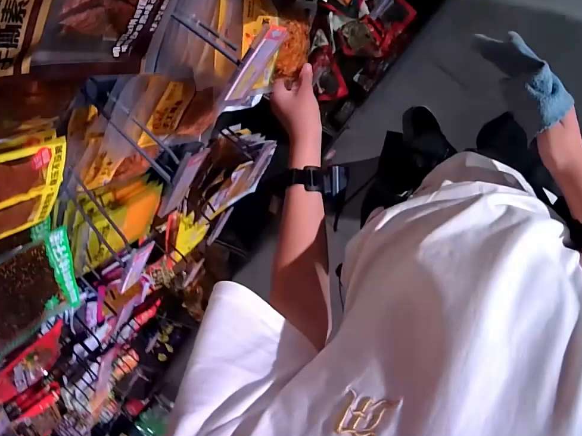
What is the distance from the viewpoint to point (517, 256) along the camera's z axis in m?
0.265

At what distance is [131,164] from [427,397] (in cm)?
65.9

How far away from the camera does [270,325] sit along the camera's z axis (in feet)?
1.102

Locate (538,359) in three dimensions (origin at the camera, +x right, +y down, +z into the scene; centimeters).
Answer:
(16.7, 10.1, 19.7)

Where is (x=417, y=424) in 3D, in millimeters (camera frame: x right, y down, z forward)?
(70, 121, 179)

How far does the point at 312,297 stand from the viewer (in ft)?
1.465

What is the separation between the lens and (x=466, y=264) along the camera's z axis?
272 mm

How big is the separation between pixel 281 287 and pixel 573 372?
0.339 m

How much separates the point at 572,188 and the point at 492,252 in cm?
15.3

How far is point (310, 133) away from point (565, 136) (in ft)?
1.121

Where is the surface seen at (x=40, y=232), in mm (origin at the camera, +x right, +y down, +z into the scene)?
(-463, 31, 559)

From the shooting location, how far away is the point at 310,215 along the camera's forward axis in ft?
1.594

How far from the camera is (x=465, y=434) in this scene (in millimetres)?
165

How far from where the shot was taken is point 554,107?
0.297 meters

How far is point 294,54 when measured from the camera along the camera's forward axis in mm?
508

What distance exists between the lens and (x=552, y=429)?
14.9cm

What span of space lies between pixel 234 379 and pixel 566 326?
0.264 m
